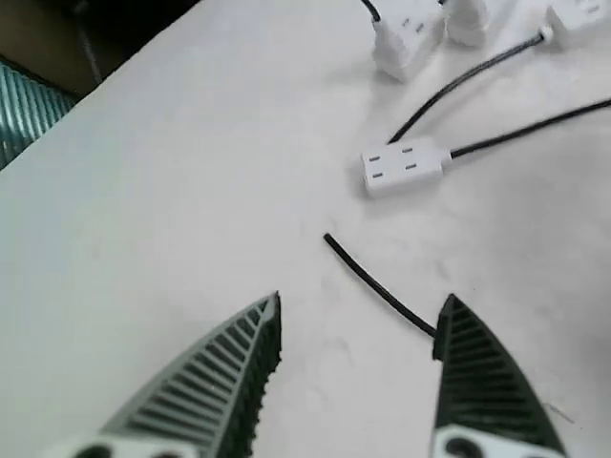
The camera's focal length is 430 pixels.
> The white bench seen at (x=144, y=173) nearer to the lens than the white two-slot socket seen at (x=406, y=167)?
no
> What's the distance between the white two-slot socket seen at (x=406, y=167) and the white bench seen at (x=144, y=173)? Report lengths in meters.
approx. 0.208 m
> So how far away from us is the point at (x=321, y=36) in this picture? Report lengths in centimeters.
approx. 30.6 cm
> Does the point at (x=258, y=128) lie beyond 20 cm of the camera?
yes
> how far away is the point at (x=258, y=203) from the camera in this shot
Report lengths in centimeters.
approx. 30.5 cm
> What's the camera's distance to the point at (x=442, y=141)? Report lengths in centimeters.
approx. 26.5 cm
